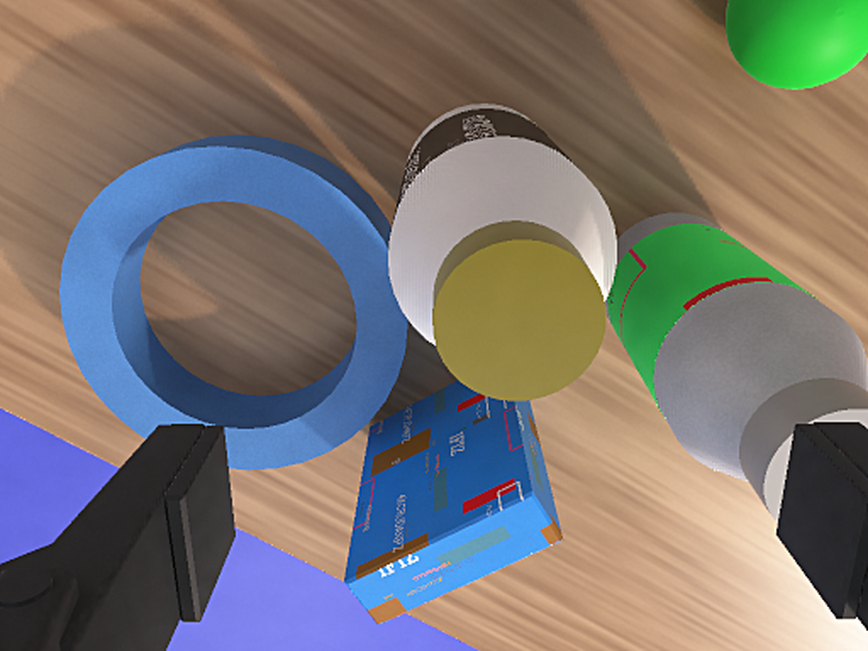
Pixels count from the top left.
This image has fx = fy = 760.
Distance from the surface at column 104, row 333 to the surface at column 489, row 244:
159 mm
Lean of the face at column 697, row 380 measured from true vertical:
24°
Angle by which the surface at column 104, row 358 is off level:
0°
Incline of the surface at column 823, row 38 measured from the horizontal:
20°
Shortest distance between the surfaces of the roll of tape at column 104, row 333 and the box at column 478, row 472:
9 mm
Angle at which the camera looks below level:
68°
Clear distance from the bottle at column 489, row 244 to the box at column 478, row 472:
36 mm
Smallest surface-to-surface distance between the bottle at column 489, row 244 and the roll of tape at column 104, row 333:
7 mm
